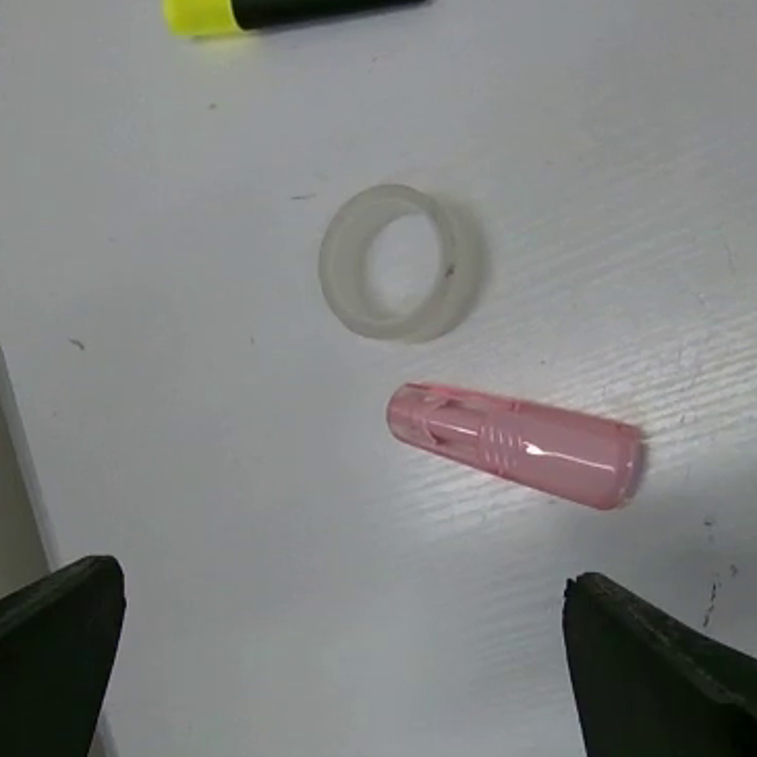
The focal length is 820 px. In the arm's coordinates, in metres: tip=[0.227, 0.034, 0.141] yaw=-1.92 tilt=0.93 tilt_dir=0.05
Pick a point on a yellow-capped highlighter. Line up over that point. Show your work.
Yellow-capped highlighter: at (216, 15)
Going straight down, the gripper lands at: (542, 526)
Gap right in the picture ≈ -0.119 m
Gap up in the picture ≈ 0.183 m
Picture right, in the arm's axes = (cos(yaw), sin(yaw)) = (cos(-1.92), sin(-1.92)) = (-0.342, -0.940)
Picture up, in the arm's axes = (-sin(yaw), cos(yaw)) = (0.940, -0.342)
Move = gap right × picture right + gap up × picture up = -0.119 × (-0.342, -0.940) + 0.183 × (0.940, -0.342) = (0.213, 0.049) m
Target = tip + move = (0.227, 0.034) + (0.213, 0.049) = (0.440, 0.083) m
Distance to move = √(0.213² + 0.049²) = 0.219 m
Lined up before the move (within 0.02 m)? 0.219 ≥ 0.02, so no
